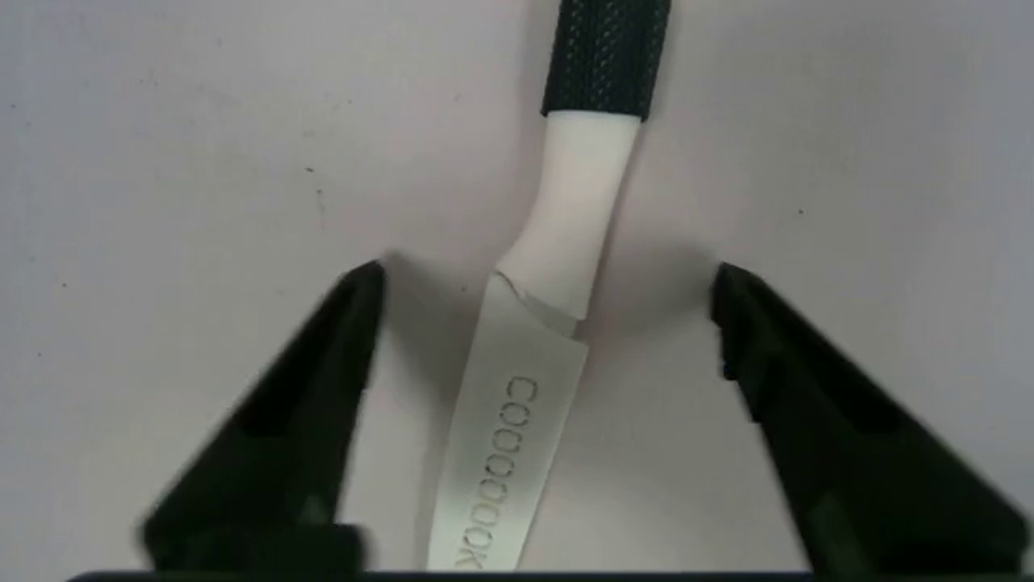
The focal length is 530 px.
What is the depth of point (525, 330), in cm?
11.7
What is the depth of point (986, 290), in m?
0.115
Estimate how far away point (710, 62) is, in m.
0.102
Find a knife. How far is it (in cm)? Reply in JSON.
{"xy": [525, 361], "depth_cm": 11.9}
